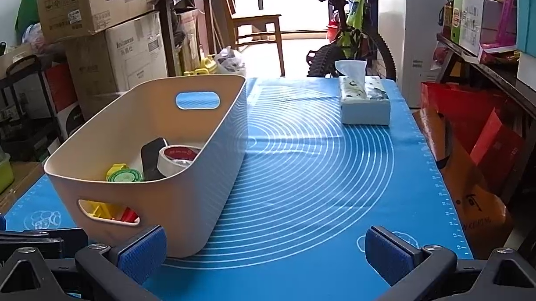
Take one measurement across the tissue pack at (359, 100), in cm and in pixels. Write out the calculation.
True size: about 9.0 cm
Edge pixels: (340, 100), (389, 100)
Size in the image = 389 - 340 = 49 px
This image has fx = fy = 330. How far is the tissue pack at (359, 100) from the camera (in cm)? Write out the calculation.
Distance from the camera = focal length * true size / size in the image = 330 * 9.0 / 49 = 60.6 cm
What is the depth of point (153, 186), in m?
0.28
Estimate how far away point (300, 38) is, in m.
3.30
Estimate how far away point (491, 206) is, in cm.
72.6
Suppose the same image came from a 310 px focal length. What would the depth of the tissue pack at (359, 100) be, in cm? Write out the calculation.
Distance from the camera = focal length * true size / size in the image = 310 * 9.0 / 49 = 56.9 cm
